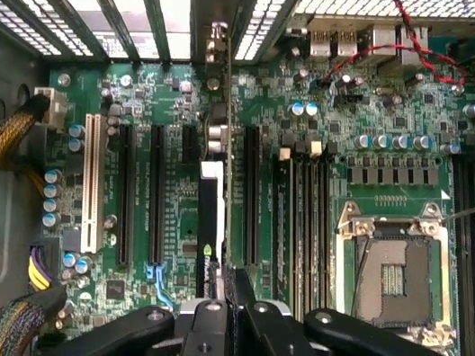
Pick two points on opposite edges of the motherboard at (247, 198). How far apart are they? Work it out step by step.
Actual size ≈ 26.8 cm
Edges: (49, 189), (453, 208)
Size in pixels = √((453 - 49)² + (208 - 189)²) = 404 px
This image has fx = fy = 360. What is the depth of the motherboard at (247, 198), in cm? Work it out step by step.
Depth = focal length · actual size / size in pixels = 360 · 26.8 / 404 = 23.9 cm
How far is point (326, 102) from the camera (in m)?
0.24
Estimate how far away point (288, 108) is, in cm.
23.9
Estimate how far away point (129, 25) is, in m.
0.18
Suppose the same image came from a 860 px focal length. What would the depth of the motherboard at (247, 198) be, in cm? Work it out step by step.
Depth = focal length · actual size / size in pixels = 860 · 26.8 / 404 = 57.0 cm
